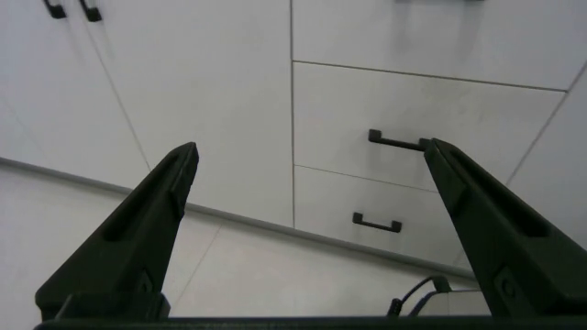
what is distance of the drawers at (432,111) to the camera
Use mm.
Approx. 458 millimeters
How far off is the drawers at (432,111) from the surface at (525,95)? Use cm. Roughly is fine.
Approx. 12 centimeters
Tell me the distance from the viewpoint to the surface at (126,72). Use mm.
Approx. 571 millimeters
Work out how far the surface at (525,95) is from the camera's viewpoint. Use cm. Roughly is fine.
Approx. 41 centimeters
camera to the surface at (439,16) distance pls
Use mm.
Approx. 379 millimeters
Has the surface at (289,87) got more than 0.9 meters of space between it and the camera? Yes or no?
No
